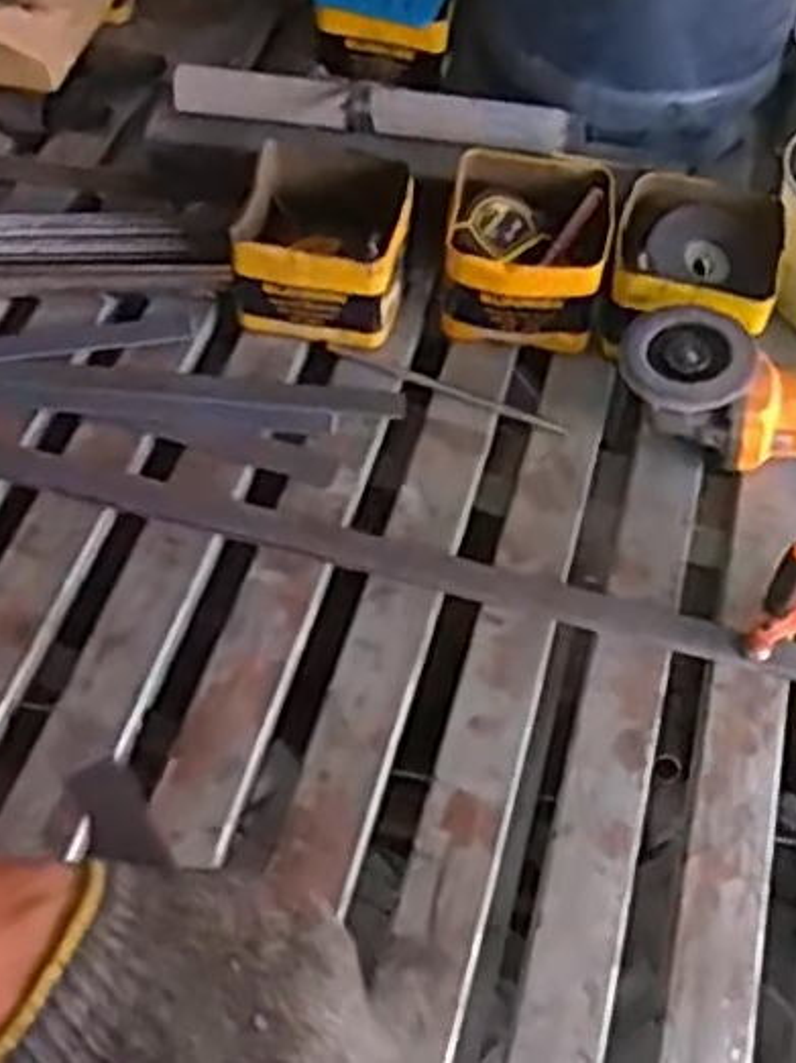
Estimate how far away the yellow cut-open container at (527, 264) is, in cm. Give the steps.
Edge pixels: (523, 152), (523, 347)
True size ≈ 14.7 cm
Size in pixels = 347 - 152 = 195 px
Focal length ≈ 1190 px
Distance = focal length · true size / size in pixels = 1190 · 14.7 / 195 = 89.7 cm
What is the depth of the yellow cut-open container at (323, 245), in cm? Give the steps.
Edge pixels: (324, 145), (324, 345)
True size ≈ 15.0 cm
Size in pixels = 345 - 145 = 200 px
Distance = focal length · true size / size in pixels = 1190 · 15.0 / 200 = 89.2 cm
